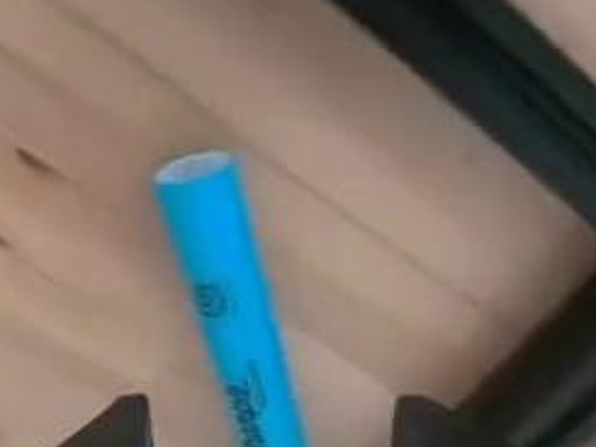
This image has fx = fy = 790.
Input: So how far away from us is pixel 468,83 in this picture? Tell me briefly.
Output: Close to 16.1 cm.
Input: So how far away from us is pixel 397,30 in this picture? Tell me briefly.
Output: Close to 15.6 cm.
Input: So how far away from us is pixel 105,64 in this picture? Tell me briefly.
Output: Close to 16.1 cm.
Input: So how far away from us is pixel 526,343 in this picture? Tell me briefly.
Output: Close to 20.6 cm.
Input: So how far away from us is pixel 453,280 in this picture? Tell me briefly.
Output: Close to 19.5 cm.
Input: So how far away from us is pixel 375,103 in this picture? Tell me briefly.
Output: Close to 17.5 cm.
Input: What's the range from the camera to pixel 290,27? Tell me briefly.
Output: Estimated at 16.6 cm.
